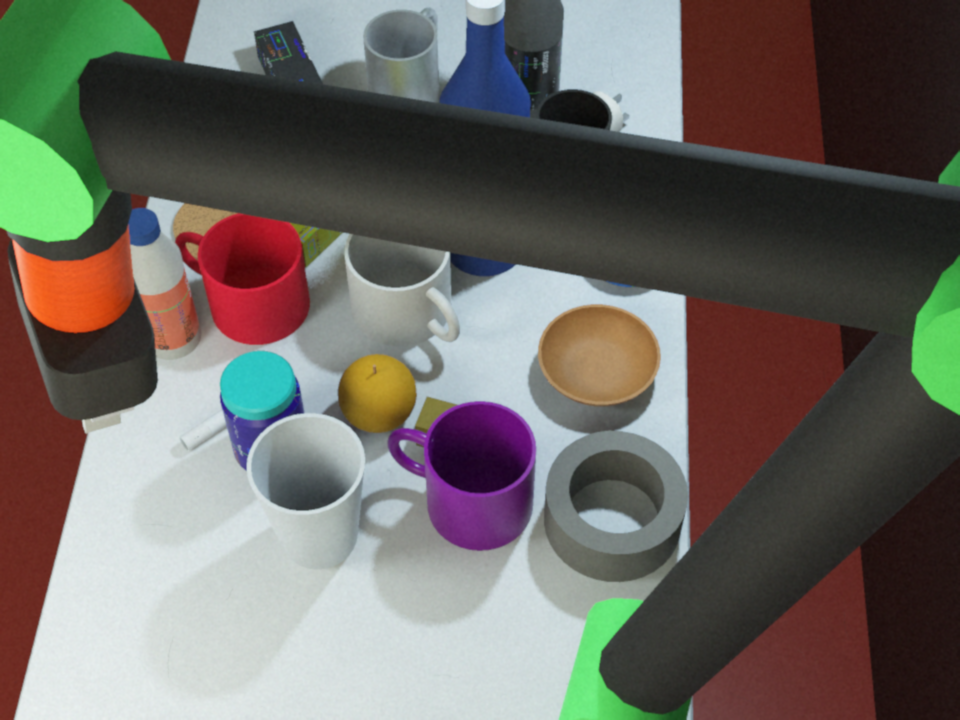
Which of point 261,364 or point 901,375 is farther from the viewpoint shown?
point 261,364

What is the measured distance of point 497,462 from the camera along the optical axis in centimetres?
124.2

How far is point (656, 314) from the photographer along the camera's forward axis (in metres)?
1.336

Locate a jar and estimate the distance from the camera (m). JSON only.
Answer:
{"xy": [257, 398], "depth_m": 1.161}

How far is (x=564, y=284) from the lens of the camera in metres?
1.356

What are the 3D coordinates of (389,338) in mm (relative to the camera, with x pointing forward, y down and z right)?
(1307, -19, -80)

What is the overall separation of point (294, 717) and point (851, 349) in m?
1.181

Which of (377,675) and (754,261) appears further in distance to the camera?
(377,675)

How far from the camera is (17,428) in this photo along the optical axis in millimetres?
2047

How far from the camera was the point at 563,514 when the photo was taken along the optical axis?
1.164m

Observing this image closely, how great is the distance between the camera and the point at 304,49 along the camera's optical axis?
4.860ft

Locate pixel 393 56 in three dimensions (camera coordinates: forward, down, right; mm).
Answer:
(1487, -305, -87)

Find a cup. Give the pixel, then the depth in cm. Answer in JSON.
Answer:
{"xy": [307, 481], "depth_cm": 119.7}

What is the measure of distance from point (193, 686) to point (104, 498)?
7.45 inches

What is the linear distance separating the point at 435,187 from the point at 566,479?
639mm

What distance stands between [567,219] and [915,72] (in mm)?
1346

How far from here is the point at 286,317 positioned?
4.270 ft

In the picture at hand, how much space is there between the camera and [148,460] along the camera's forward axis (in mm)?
1249

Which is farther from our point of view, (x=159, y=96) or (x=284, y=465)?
(x=284, y=465)
